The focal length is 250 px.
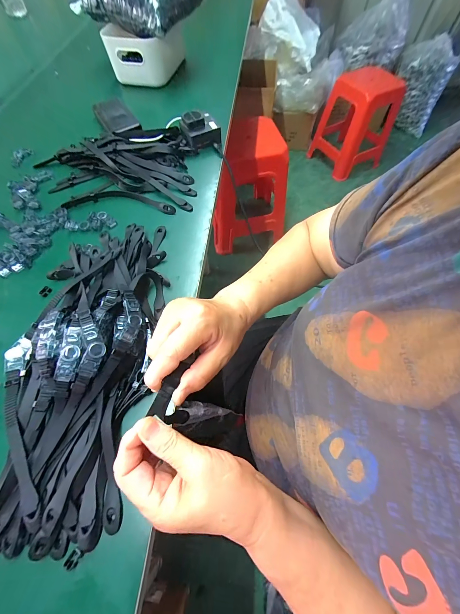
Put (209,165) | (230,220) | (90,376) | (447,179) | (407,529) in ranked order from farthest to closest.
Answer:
(230,220), (209,165), (90,376), (447,179), (407,529)

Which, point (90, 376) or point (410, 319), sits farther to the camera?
point (90, 376)

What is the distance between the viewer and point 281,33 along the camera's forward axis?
1470 millimetres

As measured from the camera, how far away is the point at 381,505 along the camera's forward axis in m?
0.170

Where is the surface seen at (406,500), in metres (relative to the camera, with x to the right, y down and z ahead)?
(0.114, 0.125, 0.160)

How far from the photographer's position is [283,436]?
0.302m

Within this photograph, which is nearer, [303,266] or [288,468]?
[288,468]

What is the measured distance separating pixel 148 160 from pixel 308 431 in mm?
560

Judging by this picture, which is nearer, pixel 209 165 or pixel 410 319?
pixel 410 319

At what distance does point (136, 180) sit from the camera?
49.3 centimetres

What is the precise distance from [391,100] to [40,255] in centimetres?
220.7

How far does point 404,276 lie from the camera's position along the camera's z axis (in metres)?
0.190

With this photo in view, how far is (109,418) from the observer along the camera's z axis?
11.63 inches

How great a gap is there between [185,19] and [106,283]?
0.797 meters

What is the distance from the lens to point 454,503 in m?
0.143

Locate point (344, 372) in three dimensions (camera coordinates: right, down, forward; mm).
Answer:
(104, 60, 225)

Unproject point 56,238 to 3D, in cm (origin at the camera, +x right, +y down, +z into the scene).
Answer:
(-31.0, -12.2, 44.1)

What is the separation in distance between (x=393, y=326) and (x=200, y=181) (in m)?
0.454

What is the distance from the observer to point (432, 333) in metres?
0.165

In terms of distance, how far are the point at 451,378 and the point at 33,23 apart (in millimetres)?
1800

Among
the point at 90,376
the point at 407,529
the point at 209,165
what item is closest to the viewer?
the point at 407,529

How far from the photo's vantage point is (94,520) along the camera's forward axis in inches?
9.97

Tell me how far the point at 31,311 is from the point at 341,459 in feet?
1.477
